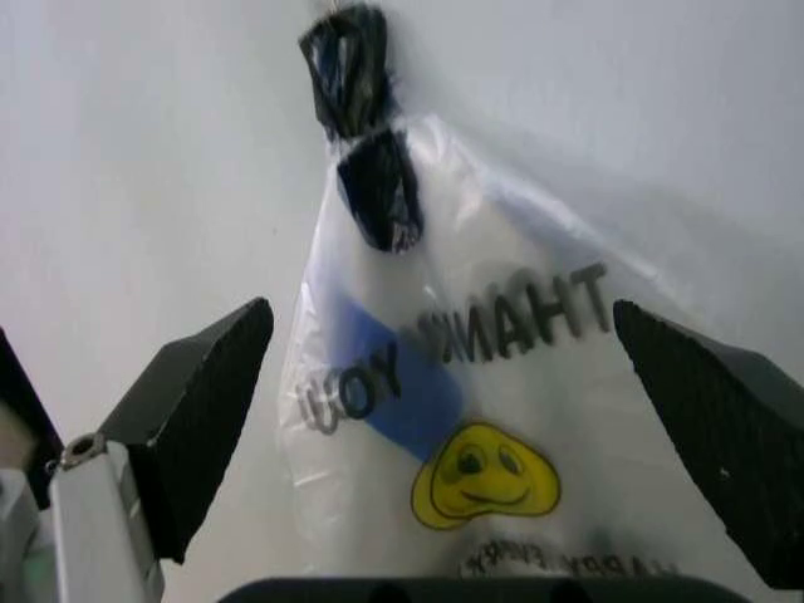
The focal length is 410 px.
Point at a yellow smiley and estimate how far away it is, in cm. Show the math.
Position in the image: (484, 471)
Edges: (415, 483), (548, 463)
Size in the image = √((548 − 415)² + (483 − 463)²) = 134 px
True size ≈ 9.8 cm
Distance = focal length × true size / size in the image = 410 × 9.8 / 134 = 30.0 cm
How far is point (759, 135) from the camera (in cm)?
20.0
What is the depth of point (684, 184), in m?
0.218
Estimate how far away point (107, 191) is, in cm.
44.5
